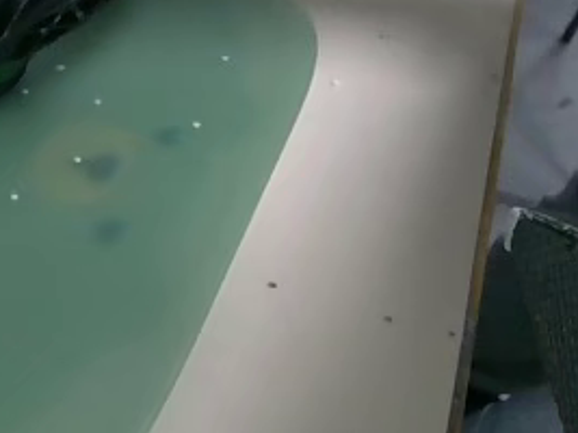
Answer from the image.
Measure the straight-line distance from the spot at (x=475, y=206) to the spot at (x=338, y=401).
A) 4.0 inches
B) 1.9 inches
A
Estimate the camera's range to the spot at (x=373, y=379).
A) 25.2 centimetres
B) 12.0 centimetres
A
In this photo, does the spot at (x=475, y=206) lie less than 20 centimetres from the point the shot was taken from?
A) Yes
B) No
B
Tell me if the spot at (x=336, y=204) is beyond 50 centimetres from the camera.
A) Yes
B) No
B
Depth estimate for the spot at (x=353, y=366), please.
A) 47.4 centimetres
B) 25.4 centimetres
B
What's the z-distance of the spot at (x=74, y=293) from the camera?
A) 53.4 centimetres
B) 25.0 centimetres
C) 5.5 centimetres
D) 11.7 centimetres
B
